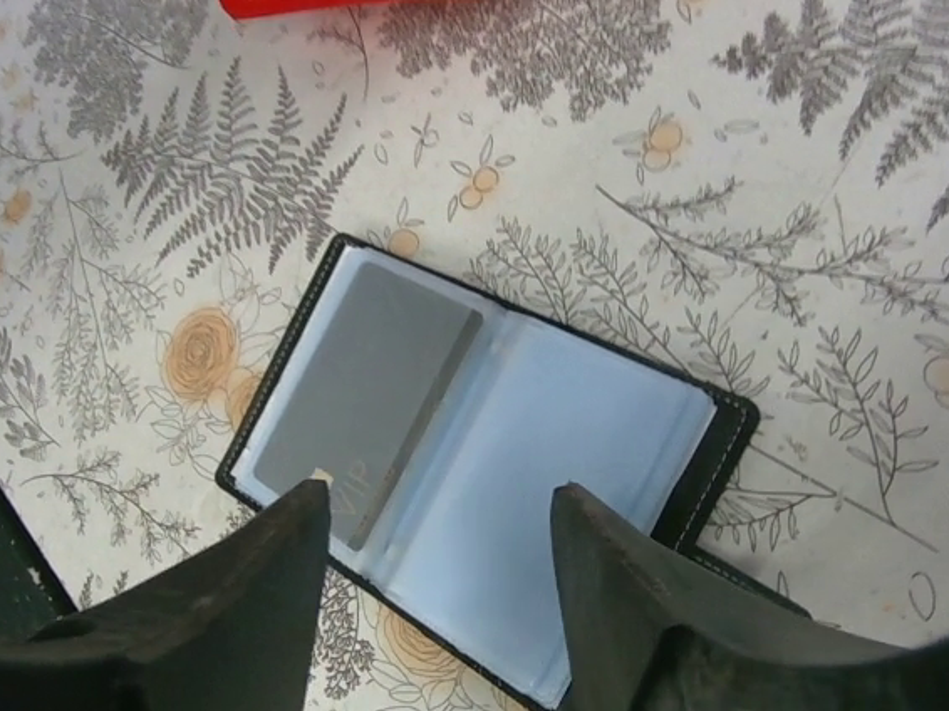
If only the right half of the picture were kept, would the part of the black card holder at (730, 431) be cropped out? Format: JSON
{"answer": "no"}
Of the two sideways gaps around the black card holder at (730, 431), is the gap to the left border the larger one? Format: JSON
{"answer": "yes"}
